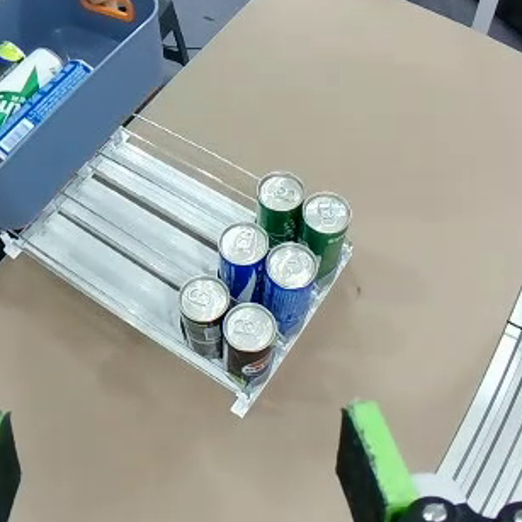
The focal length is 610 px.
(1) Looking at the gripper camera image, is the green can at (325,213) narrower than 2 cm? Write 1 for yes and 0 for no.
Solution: 0
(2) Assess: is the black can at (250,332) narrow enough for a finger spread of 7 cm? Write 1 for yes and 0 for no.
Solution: 1
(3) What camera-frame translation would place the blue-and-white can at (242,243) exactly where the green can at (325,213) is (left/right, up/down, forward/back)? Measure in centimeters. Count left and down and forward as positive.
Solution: [-8.9, -3.1, 1.2]
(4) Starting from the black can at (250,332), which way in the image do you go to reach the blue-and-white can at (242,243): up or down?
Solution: up
